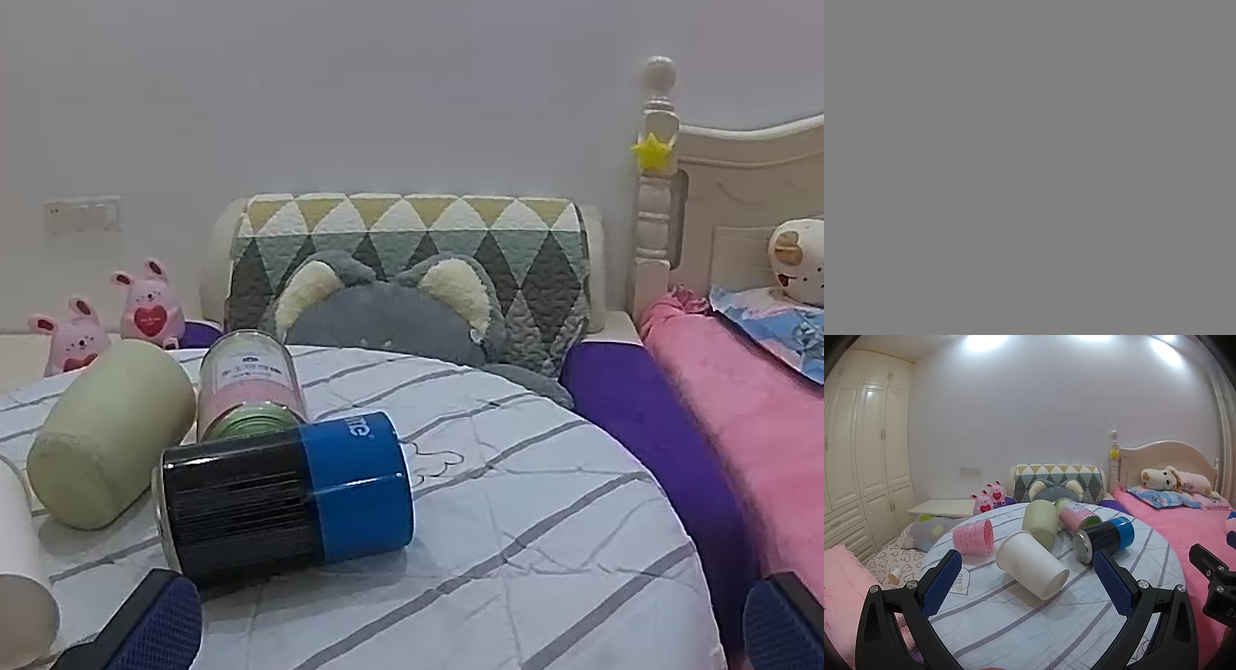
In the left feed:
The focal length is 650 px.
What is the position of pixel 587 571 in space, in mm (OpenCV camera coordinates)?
(78, 106, 273)

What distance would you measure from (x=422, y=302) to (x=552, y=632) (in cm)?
82.3

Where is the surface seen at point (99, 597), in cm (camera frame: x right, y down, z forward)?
(-14.6, 11.6, 25.9)

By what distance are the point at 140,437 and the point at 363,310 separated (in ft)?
2.332

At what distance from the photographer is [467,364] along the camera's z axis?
1.004m

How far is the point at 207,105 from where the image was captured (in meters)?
1.305

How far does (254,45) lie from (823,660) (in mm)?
1407

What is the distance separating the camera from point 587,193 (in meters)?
1.253

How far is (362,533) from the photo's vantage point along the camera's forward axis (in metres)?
0.272

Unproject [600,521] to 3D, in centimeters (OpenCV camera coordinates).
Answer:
(9.5, 9.4, 31.1)

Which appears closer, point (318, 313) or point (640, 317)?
point (318, 313)

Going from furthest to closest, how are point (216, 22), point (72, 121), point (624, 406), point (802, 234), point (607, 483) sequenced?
point (72, 121) > point (216, 22) > point (802, 234) > point (624, 406) > point (607, 483)

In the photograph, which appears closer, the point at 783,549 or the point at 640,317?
the point at 783,549

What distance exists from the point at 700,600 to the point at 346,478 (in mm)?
173

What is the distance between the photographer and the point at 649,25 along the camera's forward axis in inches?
44.61

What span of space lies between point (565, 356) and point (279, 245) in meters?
0.554

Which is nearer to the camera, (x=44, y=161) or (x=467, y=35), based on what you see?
(x=467, y=35)

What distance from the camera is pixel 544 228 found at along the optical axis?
3.790ft

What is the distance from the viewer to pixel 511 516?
322mm

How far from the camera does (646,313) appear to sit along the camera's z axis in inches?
48.56

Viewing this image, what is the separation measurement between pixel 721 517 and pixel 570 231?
0.661m

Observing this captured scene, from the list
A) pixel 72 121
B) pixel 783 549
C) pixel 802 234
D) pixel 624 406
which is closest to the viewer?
pixel 783 549

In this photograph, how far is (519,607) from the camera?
0.826ft
